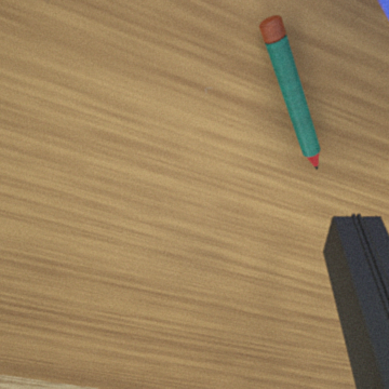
(1) What is the true 3D distance from the marker near 291,85 to the spot at pixel 237,370? Report lengths in inches. A rough figure will do. Don't use digits.
Solution: Fourteen inches.
(2) What is the true 3D distance from the spot at pixel 308,384 to the spot at pixel 30,303? Report lengths in inches. A rough figure will do. Don't use digits.
Solution: Thirteen inches.
(3) What is the true 3D distance from the spot at pixel 81,215 to the spot at pixel 302,182? Report lengths in inches. A rough figure will do. Don't use digits.
Solution: Six inches.
(4) What's the depth to the marker near 291,85? Report lengths in inches. A rough figure will do. Don't use digits.
Solution: Seven inches.
(5) what depth is the spot at pixel 208,141 at
Report lengths in inches. A rough figure will do. Don't use digits.
Solution: Eight inches.
(6) State how much farther from the camera the spot at pixel 30,303 is than the spot at pixel 81,215. Report lengths in inches. A rough figure will do. Don't use digits.
Solution: Three inches.
(7) depth check: the spot at pixel 237,370 beyond the spot at pixel 313,97?
Solution: Yes.
(8) Camera-wise, the spot at pixel 302,182 or the spot at pixel 308,384, which is closer?
Solution: The spot at pixel 302,182.
